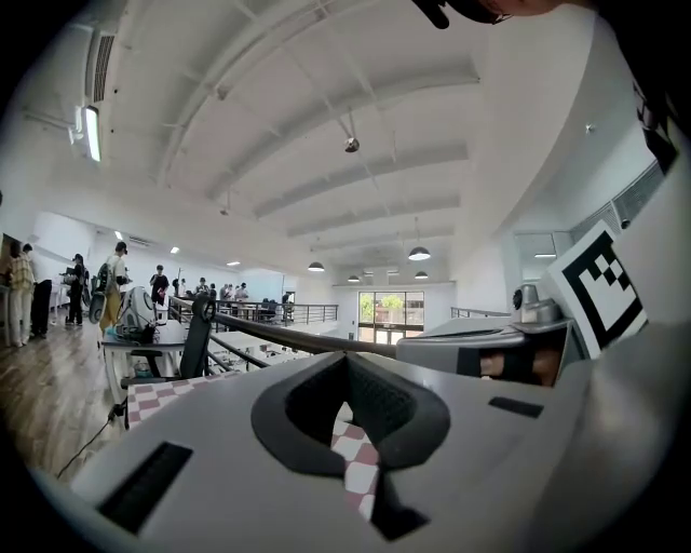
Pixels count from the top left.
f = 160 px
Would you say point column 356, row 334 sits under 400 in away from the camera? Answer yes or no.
Yes.

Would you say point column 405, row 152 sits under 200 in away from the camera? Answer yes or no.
Yes.

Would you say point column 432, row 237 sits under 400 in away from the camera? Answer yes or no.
Yes.

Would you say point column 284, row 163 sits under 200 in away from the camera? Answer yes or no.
Yes.

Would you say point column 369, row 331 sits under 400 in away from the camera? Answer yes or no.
Yes.

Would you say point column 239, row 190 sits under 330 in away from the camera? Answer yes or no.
Yes.

